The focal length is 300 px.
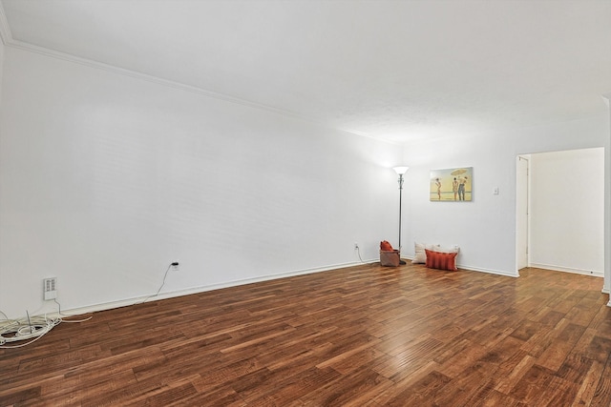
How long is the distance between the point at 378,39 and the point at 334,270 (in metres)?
3.75

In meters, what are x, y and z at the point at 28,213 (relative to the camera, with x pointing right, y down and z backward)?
(-2.55, 0.10, -2.80)

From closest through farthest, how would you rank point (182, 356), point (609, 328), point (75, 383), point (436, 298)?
1. point (75, 383)
2. point (182, 356)
3. point (609, 328)
4. point (436, 298)

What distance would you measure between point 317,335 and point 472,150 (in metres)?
4.79

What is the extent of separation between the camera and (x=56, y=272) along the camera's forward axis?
2.93m

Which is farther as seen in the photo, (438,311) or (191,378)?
(438,311)

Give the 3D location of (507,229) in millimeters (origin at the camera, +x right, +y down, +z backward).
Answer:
(3433, 438, -5180)

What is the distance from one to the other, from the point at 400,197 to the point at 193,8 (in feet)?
17.9

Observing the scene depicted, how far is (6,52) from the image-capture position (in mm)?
2713

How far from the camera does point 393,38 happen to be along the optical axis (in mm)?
2512

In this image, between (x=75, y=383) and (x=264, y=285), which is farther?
(x=264, y=285)

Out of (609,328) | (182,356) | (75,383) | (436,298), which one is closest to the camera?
(75,383)

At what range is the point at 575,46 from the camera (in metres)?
2.56

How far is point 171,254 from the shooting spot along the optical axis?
3607 millimetres

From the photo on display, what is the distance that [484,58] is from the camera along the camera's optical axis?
281cm

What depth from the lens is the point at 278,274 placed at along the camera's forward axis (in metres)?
4.62

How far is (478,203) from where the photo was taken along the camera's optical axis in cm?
554

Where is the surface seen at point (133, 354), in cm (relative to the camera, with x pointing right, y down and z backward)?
(-127, 111, -224)

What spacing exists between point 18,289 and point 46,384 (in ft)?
4.55

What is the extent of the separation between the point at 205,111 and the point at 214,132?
10.4 inches

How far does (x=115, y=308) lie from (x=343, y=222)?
3668 mm

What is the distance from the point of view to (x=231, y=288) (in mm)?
4031

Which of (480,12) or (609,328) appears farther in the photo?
(609,328)
